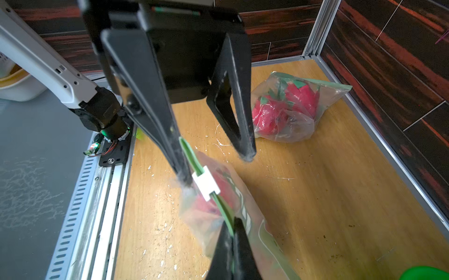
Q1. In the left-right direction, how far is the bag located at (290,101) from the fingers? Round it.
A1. 0.17 metres right.

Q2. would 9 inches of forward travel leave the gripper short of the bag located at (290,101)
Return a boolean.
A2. true

